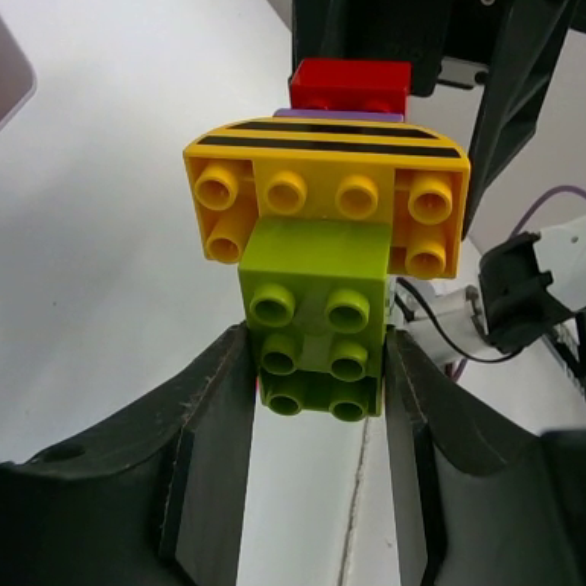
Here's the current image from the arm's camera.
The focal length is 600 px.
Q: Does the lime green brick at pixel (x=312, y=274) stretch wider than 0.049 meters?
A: no
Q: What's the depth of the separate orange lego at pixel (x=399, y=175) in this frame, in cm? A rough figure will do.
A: about 13 centimeters
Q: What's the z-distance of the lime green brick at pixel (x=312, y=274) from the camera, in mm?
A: about 125 millimeters
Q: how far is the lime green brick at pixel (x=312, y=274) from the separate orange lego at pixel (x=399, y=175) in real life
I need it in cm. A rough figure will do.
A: about 3 centimeters
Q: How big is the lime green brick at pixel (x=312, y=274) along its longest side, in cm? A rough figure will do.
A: about 5 centimeters
